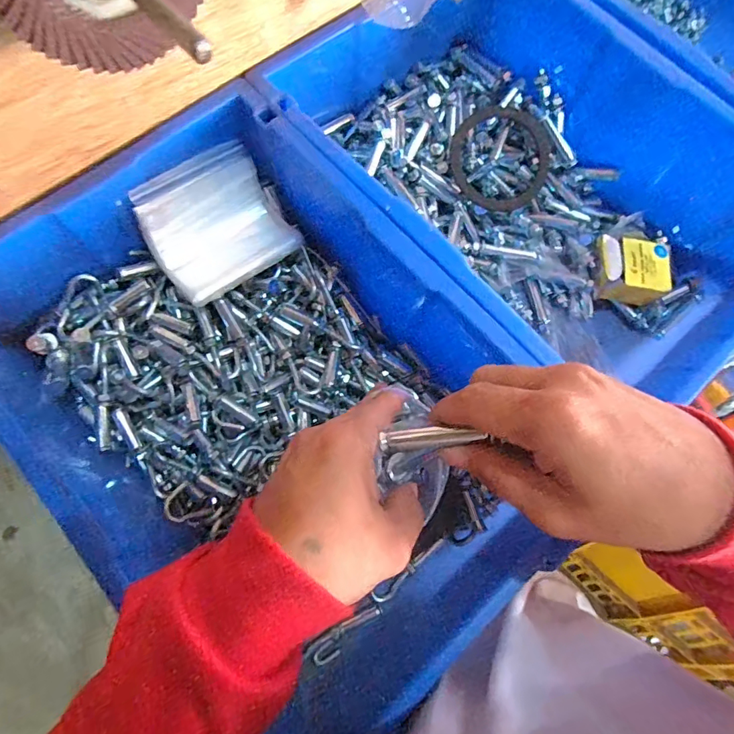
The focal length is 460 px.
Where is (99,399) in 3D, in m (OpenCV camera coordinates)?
(-0.216, 0.026, 0.365)

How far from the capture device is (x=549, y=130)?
479 mm

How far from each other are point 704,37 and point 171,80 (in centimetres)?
65.4

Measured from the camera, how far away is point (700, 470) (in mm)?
191

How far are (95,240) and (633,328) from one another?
1.740ft

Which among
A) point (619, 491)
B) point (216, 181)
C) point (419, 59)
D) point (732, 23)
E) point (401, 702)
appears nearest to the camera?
point (619, 491)

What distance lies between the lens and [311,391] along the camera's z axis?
1.333 feet

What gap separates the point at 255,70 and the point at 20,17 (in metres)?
0.198

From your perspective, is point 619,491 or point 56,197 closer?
point 619,491

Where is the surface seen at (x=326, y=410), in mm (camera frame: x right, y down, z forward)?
(-36, 39, 409)

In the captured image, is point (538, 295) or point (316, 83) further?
point (538, 295)

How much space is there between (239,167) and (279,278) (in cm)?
10.2

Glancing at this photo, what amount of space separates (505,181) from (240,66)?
0.967 ft

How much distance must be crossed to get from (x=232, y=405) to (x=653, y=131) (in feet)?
1.628

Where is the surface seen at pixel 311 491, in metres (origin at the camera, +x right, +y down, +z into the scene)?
(-0.027, 0.059, 0.220)

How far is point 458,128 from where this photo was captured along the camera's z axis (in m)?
0.489

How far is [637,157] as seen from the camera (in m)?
0.499

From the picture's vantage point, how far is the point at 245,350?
408mm

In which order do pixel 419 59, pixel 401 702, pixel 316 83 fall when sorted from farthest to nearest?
pixel 419 59
pixel 316 83
pixel 401 702

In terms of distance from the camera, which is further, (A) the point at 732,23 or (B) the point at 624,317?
(A) the point at 732,23

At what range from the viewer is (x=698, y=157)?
0.456 m

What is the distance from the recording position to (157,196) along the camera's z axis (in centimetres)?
36.9

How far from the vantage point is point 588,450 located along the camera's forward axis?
191 mm
